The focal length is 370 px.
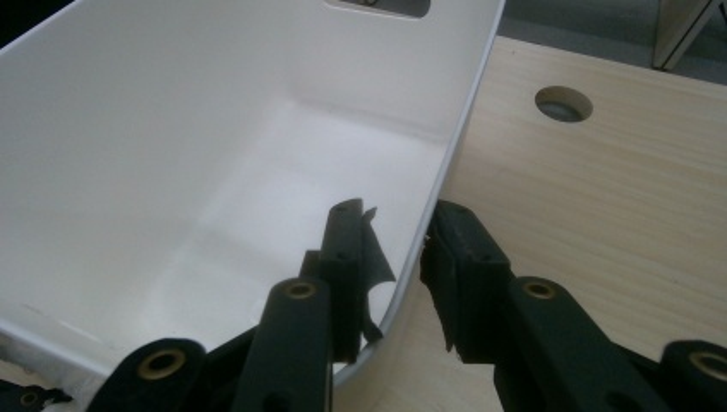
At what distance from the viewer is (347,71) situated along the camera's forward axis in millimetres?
301

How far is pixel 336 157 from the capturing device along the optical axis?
29.9 cm

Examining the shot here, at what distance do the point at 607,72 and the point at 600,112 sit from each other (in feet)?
0.197

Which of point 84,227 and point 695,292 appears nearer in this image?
point 84,227

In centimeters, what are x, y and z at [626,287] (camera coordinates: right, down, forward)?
(16.8, 5.2, 23.5)

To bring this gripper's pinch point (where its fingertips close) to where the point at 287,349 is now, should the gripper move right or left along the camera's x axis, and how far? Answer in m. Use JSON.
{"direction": "left", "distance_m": 0.020}

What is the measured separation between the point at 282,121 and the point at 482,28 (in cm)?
17.4

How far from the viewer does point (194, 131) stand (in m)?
0.260

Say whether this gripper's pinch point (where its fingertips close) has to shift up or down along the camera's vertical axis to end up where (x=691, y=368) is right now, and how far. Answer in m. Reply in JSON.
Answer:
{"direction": "down", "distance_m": 0.017}

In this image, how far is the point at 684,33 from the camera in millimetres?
1232

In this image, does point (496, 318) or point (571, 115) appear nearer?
point (496, 318)

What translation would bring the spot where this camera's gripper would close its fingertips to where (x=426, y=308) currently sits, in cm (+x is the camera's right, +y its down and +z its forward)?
(3.0, 5.7, 11.9)

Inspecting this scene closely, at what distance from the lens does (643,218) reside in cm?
26.3

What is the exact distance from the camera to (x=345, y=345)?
75 mm

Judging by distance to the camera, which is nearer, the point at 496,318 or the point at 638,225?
the point at 496,318

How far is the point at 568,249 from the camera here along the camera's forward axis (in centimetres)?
25.2

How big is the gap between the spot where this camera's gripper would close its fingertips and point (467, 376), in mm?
140

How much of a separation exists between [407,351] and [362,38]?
8.63 inches

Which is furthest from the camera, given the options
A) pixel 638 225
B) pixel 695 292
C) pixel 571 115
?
pixel 571 115

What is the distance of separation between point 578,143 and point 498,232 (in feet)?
0.386

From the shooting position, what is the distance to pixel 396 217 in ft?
0.876

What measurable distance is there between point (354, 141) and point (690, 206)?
253mm

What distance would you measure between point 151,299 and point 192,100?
13.4 cm

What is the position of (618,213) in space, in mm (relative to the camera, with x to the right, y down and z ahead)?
(183, 6, 266)

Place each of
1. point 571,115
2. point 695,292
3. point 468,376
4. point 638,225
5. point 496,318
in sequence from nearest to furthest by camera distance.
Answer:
1. point 496,318
2. point 468,376
3. point 695,292
4. point 638,225
5. point 571,115

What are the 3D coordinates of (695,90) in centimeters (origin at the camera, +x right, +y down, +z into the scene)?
(30.1, -10.5, 33.6)

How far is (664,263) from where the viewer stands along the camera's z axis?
24.3 centimetres
